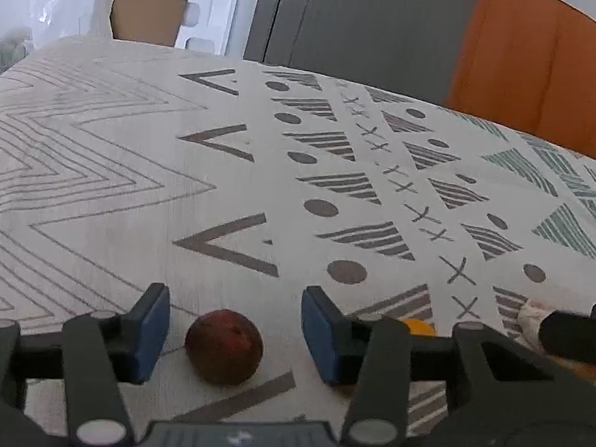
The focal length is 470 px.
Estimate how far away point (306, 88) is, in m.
0.354
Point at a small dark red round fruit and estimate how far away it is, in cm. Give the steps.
Pixel: (223, 343)
Edge pixels: (189, 359), (260, 336)
Size in the image = sqrt((260 - 189)**2 + (359 - 336)**2) = 75 px
Physical size ~ 2.4 cm
Distance = focal length * physical size / size in the image = 470 * 2.4 / 75 = 15.0 cm
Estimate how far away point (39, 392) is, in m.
0.125
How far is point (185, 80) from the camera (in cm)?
32.5
